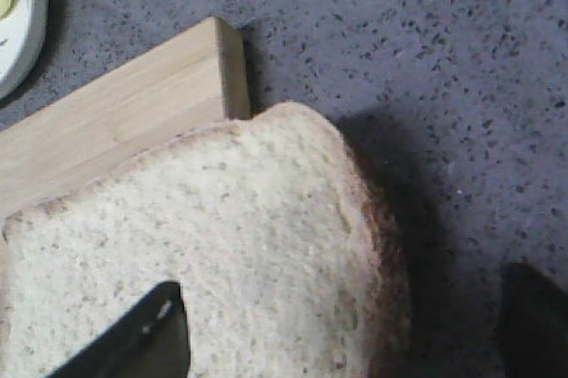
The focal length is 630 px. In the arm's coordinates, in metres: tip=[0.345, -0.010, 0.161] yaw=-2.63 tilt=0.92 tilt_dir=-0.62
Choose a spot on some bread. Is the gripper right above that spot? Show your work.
Bread: pixel (259, 213)
Spot straight below the gripper: (466, 357)
Offset right in the image ≈ -0.043 m
Offset up in the image ≈ 0.037 m
Image right, in the arm's axes = (cos(yaw), sin(yaw)) = (cos(-2.63), sin(-2.63)) = (-0.872, -0.490)
Image up, in the arm's axes = (-sin(yaw), cos(yaw)) = (0.490, -0.872)
Move = offset right · image right + offset up · image up = -0.043 · (-0.872, -0.490) + 0.037 · (0.490, -0.872) = (0.056, -0.011) m
Goal = tip + move = (0.345, -0.010) + (0.056, -0.011) = (0.401, -0.021) m
Distance to move = √(0.056² + (-0.011)²) = 0.057 m
Lined up (within 0.02 m)? 0.057 ≥ 0.02, so no
